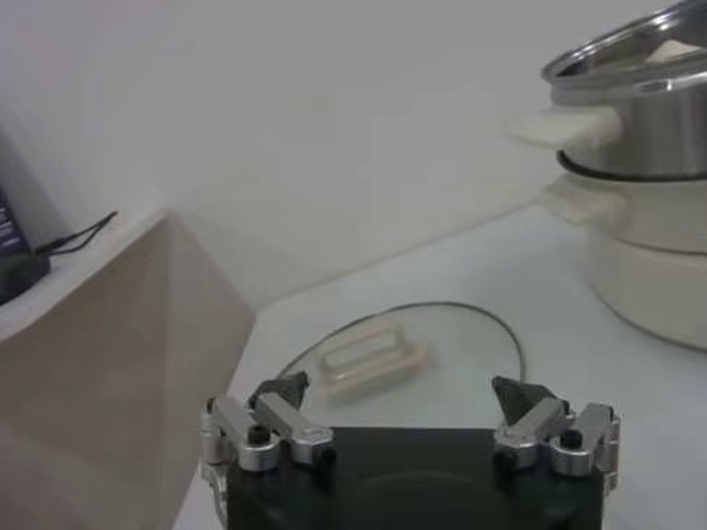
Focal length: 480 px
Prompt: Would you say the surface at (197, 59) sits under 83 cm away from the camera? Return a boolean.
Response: True

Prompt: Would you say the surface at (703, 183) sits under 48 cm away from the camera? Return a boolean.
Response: True

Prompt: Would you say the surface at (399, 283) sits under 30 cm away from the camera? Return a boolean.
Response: False

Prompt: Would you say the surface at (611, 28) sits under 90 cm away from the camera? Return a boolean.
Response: True

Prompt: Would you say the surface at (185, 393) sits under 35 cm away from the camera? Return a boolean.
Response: False

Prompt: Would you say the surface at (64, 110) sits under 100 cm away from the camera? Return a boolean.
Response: True

